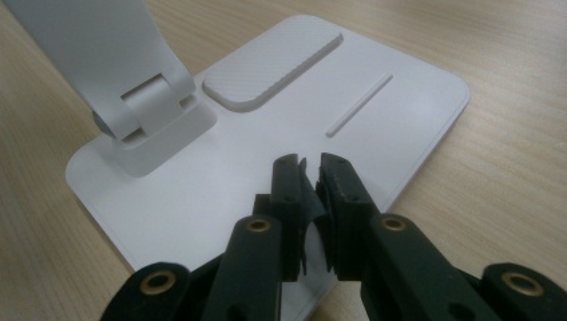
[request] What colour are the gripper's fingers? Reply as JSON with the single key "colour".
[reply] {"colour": "black"}
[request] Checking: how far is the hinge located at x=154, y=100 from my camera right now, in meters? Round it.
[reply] Around 0.11 m
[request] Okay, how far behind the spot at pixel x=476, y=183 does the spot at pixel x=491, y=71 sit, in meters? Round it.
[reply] Around 0.05 m
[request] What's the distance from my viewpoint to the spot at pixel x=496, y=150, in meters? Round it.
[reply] Around 0.14 m
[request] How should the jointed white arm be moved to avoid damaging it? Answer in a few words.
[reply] Tilt it gently at its joint.
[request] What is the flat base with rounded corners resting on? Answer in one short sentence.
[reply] It is resting on a wood-grain surface.
